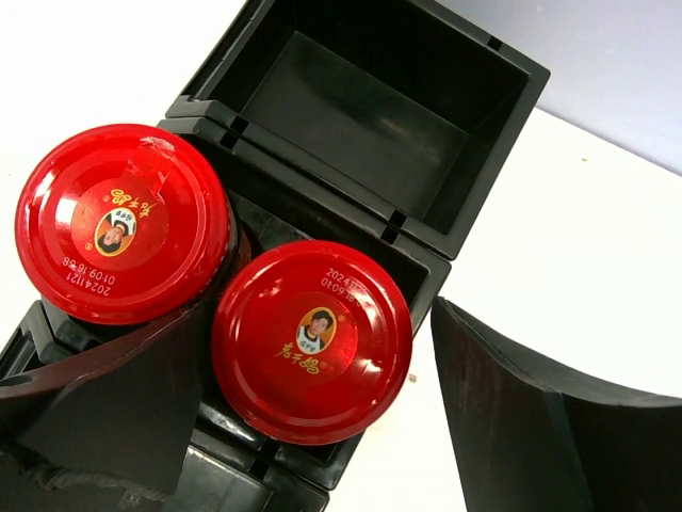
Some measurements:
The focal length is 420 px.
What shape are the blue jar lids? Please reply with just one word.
Red
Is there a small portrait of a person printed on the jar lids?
Yes, each lid has a small oval portrait on it.
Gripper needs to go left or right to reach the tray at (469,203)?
For the tray at (469,203), it's right.
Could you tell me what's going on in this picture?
Seen from above, two jars with shiny lids sit by black plastic bins on a white surface, with dark gripper fingers on either side.
